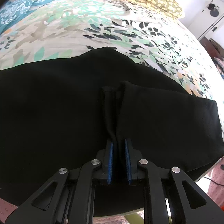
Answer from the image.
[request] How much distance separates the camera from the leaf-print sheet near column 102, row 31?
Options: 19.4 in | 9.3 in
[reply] 9.3 in
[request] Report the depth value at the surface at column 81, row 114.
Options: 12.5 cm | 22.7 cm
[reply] 12.5 cm
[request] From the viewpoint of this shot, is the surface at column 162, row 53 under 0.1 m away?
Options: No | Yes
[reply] No
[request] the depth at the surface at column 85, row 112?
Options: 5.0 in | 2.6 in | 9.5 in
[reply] 5.0 in
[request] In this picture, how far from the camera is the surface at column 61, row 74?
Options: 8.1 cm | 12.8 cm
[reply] 12.8 cm
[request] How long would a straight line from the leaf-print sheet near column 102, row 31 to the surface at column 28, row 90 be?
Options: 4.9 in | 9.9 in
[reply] 9.9 in
